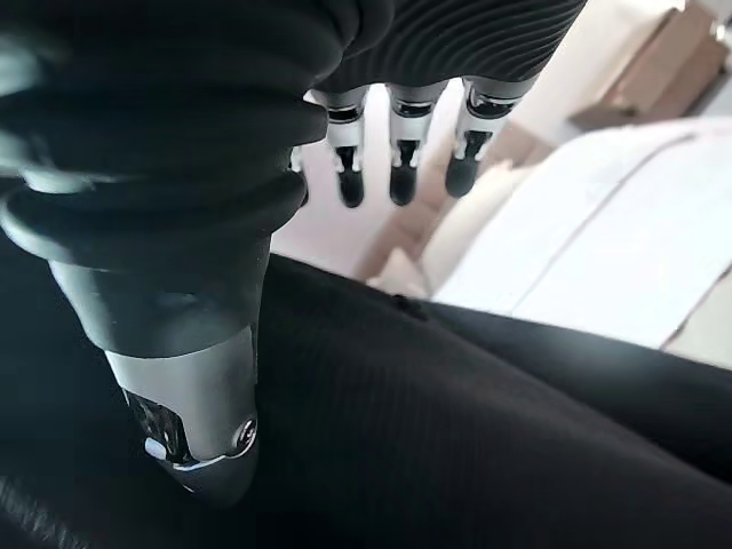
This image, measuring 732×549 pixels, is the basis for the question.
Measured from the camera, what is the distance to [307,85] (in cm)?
7.0

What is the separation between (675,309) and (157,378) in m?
0.590

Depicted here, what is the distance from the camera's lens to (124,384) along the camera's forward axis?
0.273 ft

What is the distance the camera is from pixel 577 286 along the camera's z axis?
2.112 feet

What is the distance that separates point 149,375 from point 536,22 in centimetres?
13.8

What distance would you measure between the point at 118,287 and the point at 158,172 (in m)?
0.025

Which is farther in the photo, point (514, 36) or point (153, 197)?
point (514, 36)

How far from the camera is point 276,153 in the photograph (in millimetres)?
69

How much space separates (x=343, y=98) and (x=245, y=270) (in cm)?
11.7

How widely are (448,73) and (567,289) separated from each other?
2.147 feet

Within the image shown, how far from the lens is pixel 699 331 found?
413mm

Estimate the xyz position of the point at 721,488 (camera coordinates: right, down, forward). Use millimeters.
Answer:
(128, 68, 121)

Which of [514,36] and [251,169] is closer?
[251,169]

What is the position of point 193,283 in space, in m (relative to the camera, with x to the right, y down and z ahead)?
(-0.030, -0.002, 0.070)

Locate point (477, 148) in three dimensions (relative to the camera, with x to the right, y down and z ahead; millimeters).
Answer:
(64, -72, 180)

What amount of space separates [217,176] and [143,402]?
2.21 inches

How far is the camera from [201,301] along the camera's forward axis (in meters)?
0.074

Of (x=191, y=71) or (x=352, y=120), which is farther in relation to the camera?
(x=352, y=120)

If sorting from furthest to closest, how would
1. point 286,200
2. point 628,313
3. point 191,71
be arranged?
point 628,313 > point 286,200 > point 191,71

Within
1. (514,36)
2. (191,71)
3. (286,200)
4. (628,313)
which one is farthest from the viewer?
(628,313)

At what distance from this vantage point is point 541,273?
754 millimetres

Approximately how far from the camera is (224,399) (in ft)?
0.292

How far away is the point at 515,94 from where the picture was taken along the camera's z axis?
0.151 meters
